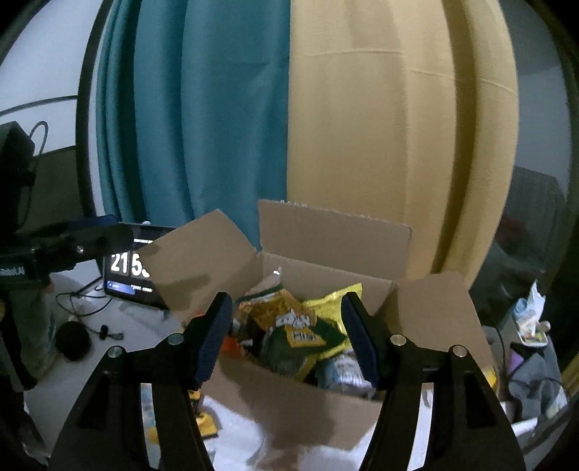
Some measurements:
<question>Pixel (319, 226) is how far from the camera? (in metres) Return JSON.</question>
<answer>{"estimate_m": 0.358}</answer>
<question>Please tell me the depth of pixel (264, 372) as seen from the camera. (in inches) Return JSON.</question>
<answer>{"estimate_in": 7.7}</answer>
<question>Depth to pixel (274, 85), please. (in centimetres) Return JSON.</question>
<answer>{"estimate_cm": 32.8}</answer>
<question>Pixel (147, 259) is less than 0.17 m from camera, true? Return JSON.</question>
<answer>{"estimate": false}</answer>
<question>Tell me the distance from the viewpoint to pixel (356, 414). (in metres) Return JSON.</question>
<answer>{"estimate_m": 0.165}</answer>
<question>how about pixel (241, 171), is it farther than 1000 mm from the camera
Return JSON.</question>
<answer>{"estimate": false}</answer>
